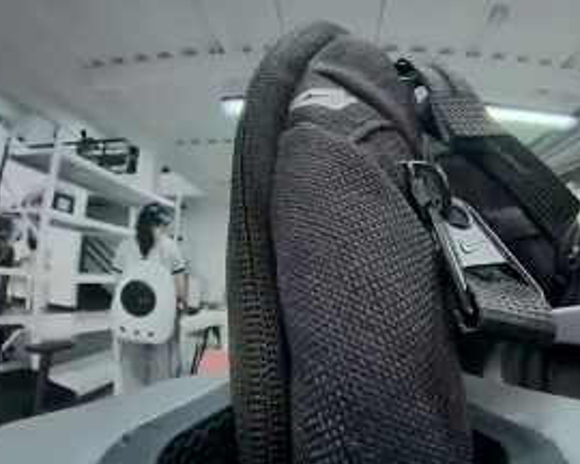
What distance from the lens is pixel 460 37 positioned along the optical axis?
2171 mm

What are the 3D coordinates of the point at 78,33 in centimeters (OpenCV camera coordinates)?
(-189.0, -169.6, 230.0)

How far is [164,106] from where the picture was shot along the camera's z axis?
11.849 feet

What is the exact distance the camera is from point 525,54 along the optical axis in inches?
87.68

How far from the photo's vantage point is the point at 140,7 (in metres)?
2.060

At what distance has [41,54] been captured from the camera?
251.1 cm

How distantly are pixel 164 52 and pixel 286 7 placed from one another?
1.260 meters

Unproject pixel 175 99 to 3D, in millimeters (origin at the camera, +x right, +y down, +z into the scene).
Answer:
(-1335, -1494, 3458)

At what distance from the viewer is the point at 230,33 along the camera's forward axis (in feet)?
7.768

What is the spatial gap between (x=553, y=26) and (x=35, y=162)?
4.280 metres

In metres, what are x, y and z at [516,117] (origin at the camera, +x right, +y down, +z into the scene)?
(2.187, -1.099, 2.594)

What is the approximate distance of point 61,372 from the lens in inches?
99.95

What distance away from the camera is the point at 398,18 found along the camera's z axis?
81.40 inches

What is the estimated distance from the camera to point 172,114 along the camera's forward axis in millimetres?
3846

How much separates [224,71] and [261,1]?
2.557 feet
